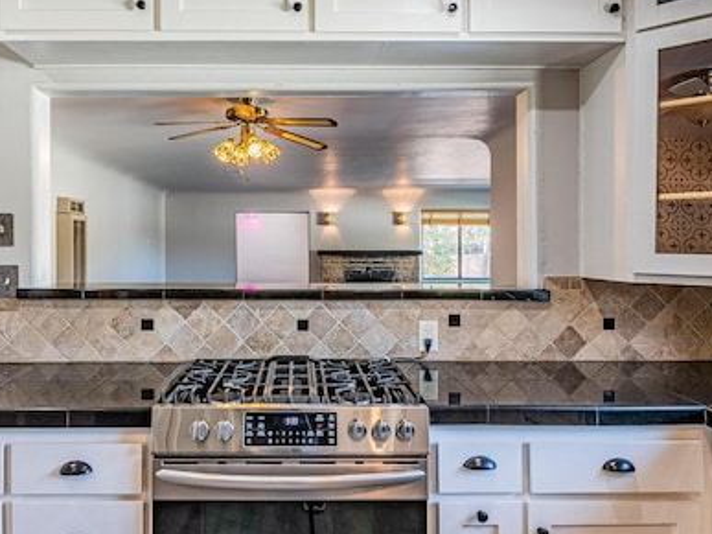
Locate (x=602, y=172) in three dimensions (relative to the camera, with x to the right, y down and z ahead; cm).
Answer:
(79, -30, 240)

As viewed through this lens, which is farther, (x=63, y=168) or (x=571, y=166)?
(x=63, y=168)

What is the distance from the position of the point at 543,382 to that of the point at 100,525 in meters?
1.27

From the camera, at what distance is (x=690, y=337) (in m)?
2.57

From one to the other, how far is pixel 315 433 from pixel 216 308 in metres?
0.94

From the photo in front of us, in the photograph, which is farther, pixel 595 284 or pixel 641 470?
pixel 595 284

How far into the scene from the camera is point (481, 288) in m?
2.68

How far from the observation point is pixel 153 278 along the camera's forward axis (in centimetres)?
898

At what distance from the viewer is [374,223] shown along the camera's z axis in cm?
935

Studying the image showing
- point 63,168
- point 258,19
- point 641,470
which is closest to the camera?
point 641,470

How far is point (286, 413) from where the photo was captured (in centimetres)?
185

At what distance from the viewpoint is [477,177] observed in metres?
7.77

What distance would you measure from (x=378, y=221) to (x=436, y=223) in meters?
0.73

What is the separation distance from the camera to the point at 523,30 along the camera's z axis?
89.6 inches

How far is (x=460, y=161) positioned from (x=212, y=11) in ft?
14.5

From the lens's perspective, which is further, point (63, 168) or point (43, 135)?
point (63, 168)

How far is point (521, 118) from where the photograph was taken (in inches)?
104

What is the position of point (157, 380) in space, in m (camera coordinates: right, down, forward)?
(-0.59, 0.34, 2.31)

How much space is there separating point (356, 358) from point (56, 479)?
105cm

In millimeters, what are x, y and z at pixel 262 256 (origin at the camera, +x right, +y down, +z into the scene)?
(-1138, -115, 9411)

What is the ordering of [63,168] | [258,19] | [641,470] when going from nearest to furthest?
[641,470], [258,19], [63,168]

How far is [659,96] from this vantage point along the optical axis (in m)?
2.17

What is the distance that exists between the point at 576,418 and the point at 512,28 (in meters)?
1.18
